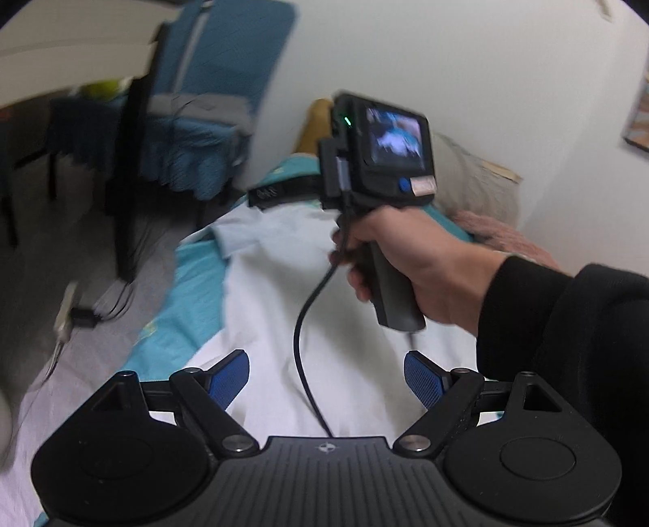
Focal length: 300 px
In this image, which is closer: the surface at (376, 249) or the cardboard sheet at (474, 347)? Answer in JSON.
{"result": null}
Which of these two is further from the camera: the dark table leg at (130, 183), the surface at (134, 359)? Answer in JSON.
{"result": "dark table leg at (130, 183)"}
I'd like to know which is nearer the camera: the surface at (549, 246) or the teal bed sheet at (195, 292). Answer in JSON.
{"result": "teal bed sheet at (195, 292)"}
